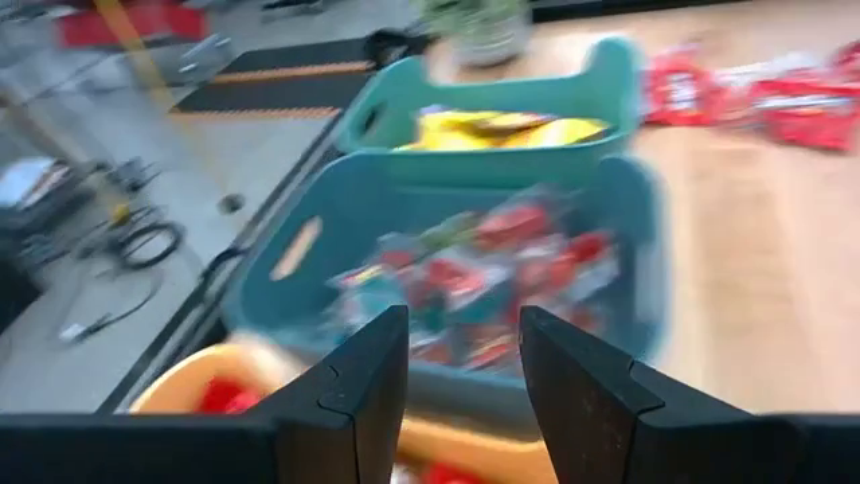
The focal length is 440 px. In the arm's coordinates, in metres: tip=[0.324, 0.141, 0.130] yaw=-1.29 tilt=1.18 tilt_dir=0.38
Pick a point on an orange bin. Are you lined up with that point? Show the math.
Orange bin: at (505, 461)
Where the gripper would land if lowered vertically: (514, 454)
Gap right in the image ≈ -0.005 m
Gap up in the image ≈ 0.001 m
Image right, in the arm's axes = (cos(yaw), sin(yaw)) = (cos(-1.29), sin(-1.29)) = (0.277, -0.961)
Image up, in the arm's axes = (-sin(yaw), cos(yaw)) = (0.961, 0.277)
Move = gap right · image right + gap up · image up = -0.005 · (0.277, -0.961) + 0.001 · (0.961, 0.277) = (0.000, 0.005) m
Target = tip + move = (0.324, 0.141) + (0.000, 0.005) = (0.324, 0.146) m
Length of the move = √(0.000² + 0.005²) = 0.005 m
Lined up (within 0.02 m)? 0.005 < 0.02, so yes
